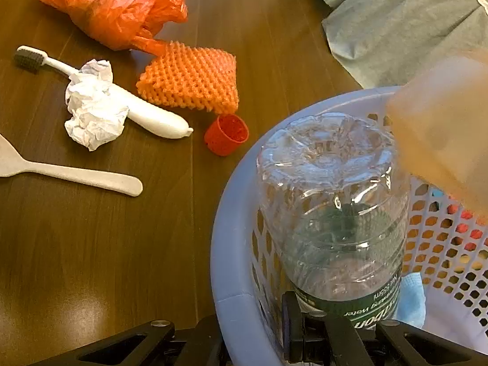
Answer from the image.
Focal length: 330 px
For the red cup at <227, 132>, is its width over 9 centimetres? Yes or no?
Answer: No
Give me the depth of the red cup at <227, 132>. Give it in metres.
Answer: About 0.299 metres
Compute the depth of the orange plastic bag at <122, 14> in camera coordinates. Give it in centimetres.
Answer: About 22.7 centimetres
